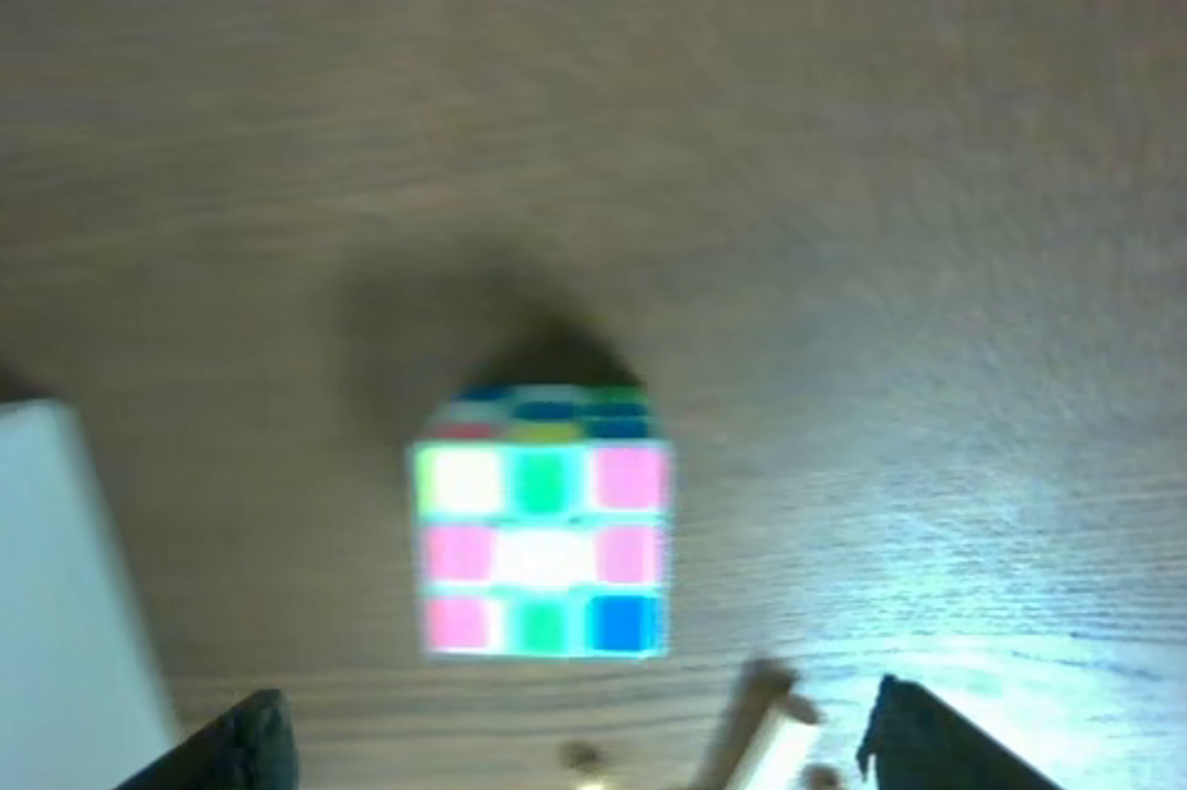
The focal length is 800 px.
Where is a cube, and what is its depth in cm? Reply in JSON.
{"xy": [538, 456], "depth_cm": 18.1}
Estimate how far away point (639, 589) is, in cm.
18.9
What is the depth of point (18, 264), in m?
0.231
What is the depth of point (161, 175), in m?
0.221
